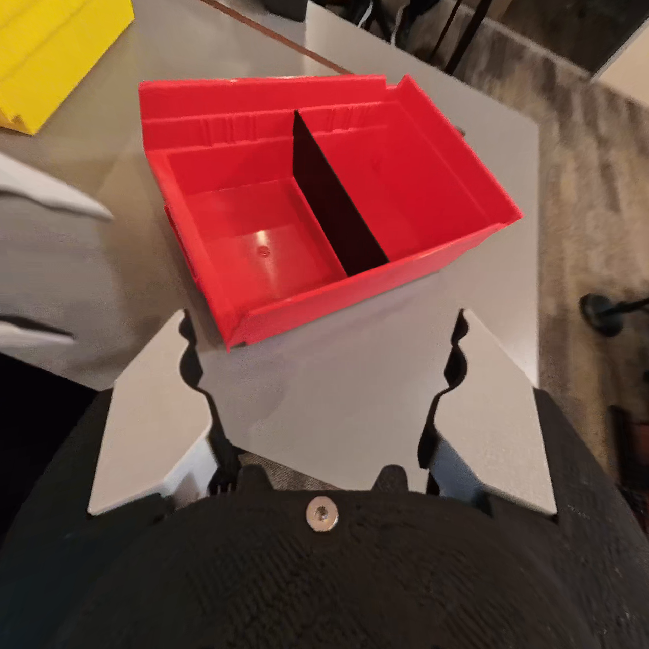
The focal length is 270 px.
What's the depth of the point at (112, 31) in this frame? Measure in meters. approx. 0.353 meters
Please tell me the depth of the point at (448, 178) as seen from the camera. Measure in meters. approx. 0.310 meters
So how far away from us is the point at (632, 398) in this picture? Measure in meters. approx. 1.297 meters
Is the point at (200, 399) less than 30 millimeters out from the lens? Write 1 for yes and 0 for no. 0
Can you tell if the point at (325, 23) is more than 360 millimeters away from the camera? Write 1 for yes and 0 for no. 1
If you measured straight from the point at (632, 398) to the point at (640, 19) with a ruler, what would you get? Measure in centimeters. approx. 342.3 centimeters
